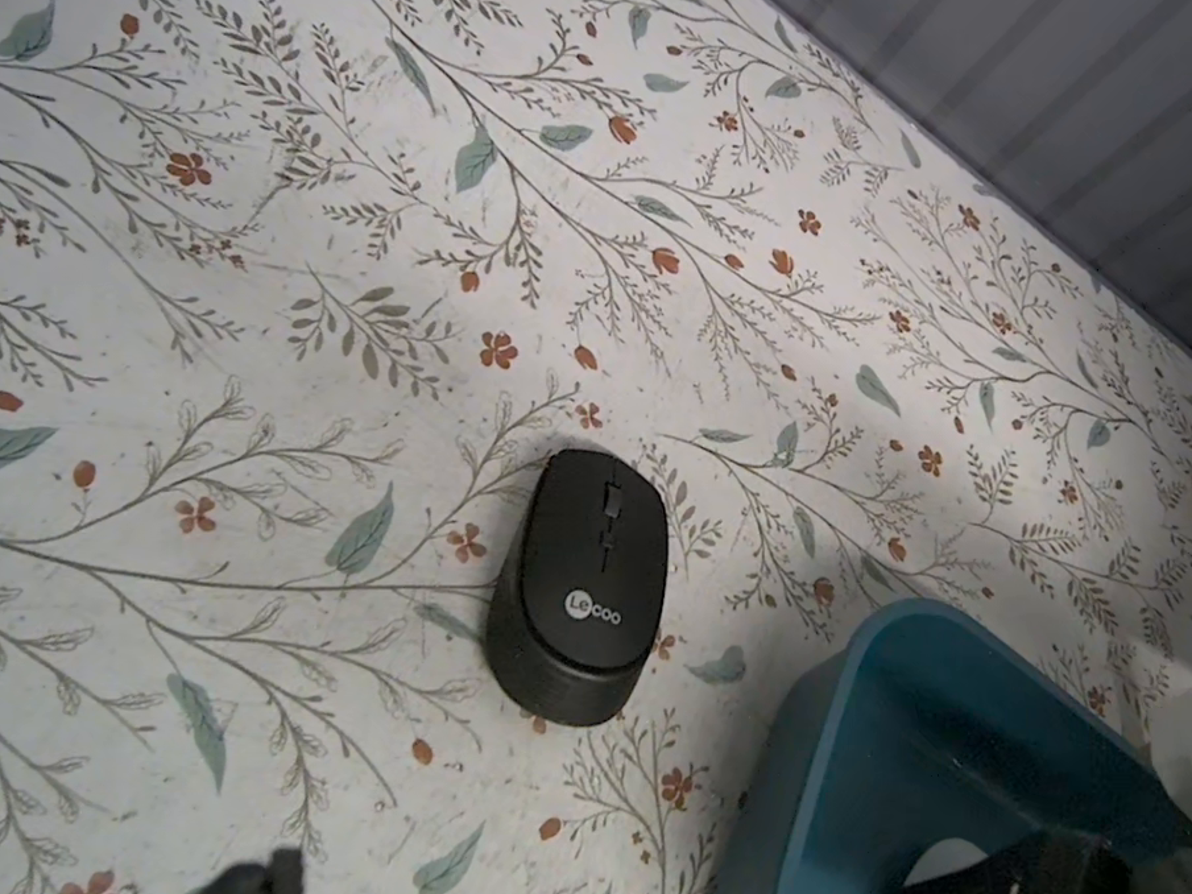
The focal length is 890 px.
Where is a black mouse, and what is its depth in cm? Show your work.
Pixel: (582, 580)
Edge pixels: (534, 714), (633, 468)
Size in pixels = √((633 − 534)² + (714 − 468)²) = 265 px
Physical size ≈ 9.4 cm
Distance = focal length × physical size / size in pixels = 890 × 9.4 / 265 = 31.6 cm
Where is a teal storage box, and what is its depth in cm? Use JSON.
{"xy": [924, 745], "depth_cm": 38.9}
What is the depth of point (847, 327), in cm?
48.5
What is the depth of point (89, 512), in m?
0.271
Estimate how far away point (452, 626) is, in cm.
31.2
